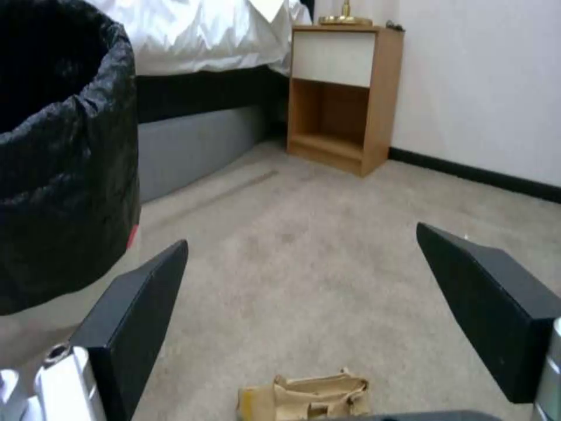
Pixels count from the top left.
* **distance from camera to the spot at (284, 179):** 114 cm
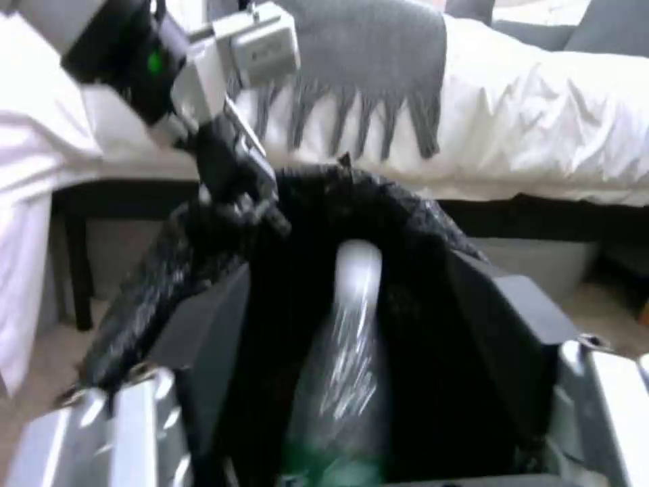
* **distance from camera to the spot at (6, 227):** 43 cm
